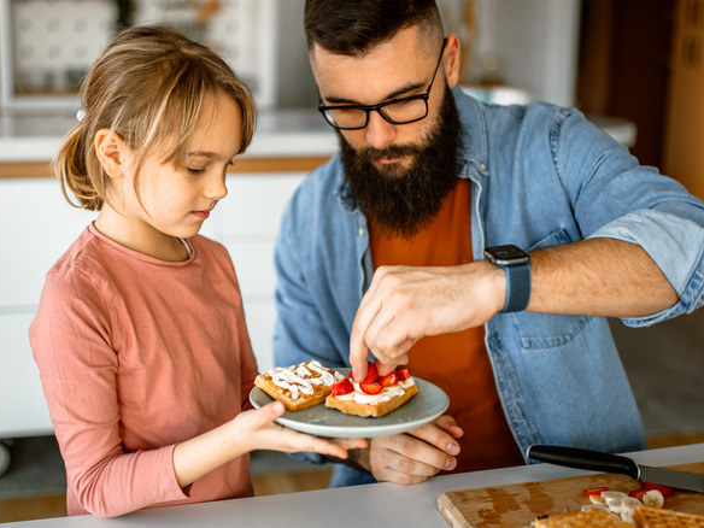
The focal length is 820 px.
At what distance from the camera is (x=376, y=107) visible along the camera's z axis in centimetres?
143

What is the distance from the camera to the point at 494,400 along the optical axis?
1.60m

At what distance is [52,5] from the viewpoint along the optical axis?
463cm

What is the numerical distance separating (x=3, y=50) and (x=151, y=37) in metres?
3.22

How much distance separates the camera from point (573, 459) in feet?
3.81

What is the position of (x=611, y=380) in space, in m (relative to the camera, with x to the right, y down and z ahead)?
(0.50, 0.22, 1.58)

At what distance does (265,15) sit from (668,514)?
3.68 meters

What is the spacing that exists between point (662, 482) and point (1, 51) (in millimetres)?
3879

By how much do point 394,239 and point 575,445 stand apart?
1.75 feet

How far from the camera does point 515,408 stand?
153 centimetres

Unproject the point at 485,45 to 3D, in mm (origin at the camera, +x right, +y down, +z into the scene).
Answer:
(918, -1509, 5644)

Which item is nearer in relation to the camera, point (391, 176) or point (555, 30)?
point (391, 176)

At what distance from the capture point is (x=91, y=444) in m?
1.09

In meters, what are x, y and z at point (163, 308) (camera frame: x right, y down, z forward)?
(-0.29, 0.07, 1.27)

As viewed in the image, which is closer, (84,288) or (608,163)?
(84,288)

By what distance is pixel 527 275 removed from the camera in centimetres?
112

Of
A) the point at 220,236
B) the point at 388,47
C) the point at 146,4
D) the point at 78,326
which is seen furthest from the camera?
the point at 146,4

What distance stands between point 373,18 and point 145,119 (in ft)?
1.45

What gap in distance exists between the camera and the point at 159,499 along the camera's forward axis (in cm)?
107

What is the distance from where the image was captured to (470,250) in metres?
1.64

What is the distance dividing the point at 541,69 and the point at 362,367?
4.40 metres

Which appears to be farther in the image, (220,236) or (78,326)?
(220,236)

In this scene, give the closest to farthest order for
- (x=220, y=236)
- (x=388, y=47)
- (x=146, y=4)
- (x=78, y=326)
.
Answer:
(x=78, y=326)
(x=388, y=47)
(x=220, y=236)
(x=146, y=4)
